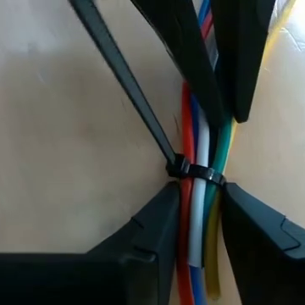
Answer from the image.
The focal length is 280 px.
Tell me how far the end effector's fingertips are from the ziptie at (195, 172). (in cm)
1.6cm.
